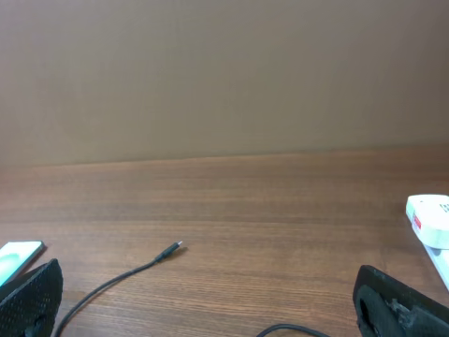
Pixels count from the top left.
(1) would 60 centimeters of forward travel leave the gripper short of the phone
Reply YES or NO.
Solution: NO
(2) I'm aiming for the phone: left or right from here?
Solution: left
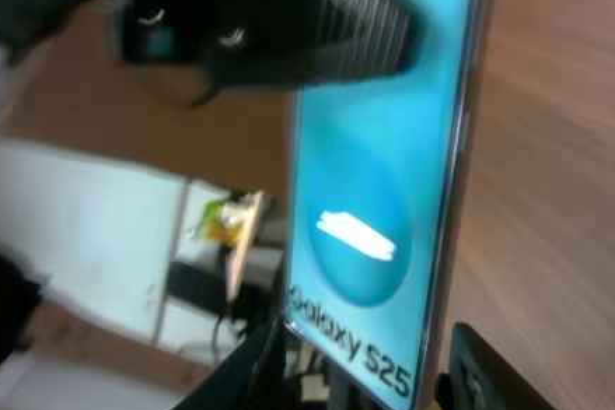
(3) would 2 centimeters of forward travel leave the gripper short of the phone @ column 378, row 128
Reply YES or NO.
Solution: YES
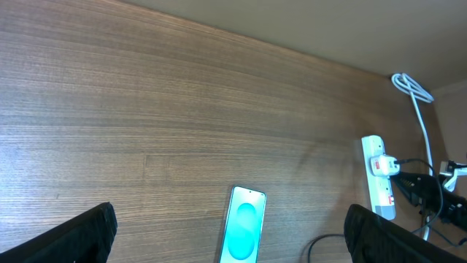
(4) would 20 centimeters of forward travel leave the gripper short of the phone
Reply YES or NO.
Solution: YES
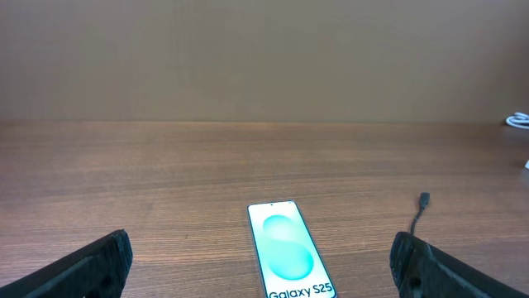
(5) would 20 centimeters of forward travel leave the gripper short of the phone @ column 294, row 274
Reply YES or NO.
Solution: NO
